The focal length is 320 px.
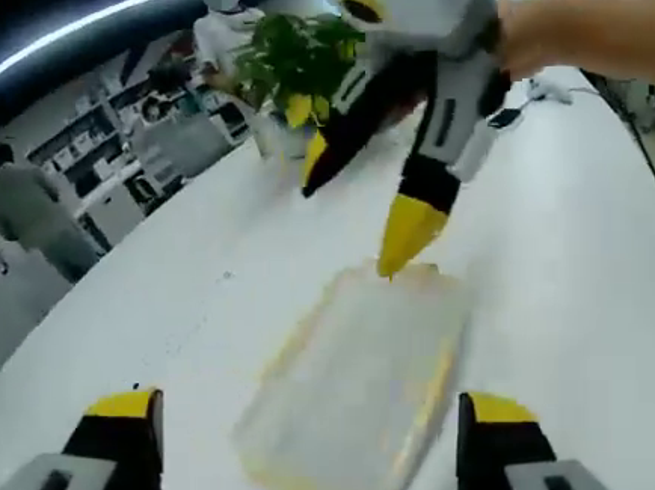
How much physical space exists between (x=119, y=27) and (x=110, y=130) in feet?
5.62

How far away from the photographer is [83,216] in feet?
6.76

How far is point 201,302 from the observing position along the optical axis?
425 millimetres

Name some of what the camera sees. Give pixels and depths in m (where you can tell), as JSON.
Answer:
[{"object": "white table", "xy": [589, 296]}, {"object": "potted green plant", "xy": [295, 61], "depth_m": 0.456}, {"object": "clear plastic food container", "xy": [353, 386]}]

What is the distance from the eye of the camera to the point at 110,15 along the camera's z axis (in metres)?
2.73

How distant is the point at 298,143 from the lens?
0.72 metres

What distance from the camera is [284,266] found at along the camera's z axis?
1.401 ft

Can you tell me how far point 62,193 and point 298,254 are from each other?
2.75 meters

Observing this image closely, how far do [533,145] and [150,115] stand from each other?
396.9 centimetres

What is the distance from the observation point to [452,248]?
1.120ft

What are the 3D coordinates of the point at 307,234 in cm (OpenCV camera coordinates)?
(-3.0, -1.6, 46.9)

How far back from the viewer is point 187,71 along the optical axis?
3.46m

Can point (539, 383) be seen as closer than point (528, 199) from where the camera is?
Yes

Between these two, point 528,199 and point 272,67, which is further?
point 272,67

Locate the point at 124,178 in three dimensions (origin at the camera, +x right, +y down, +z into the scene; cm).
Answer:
(-175.8, -58.5, 232.3)

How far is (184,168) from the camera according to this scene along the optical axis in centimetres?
230.1

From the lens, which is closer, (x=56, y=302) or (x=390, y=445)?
(x=390, y=445)

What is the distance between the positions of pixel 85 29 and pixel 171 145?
2.92m
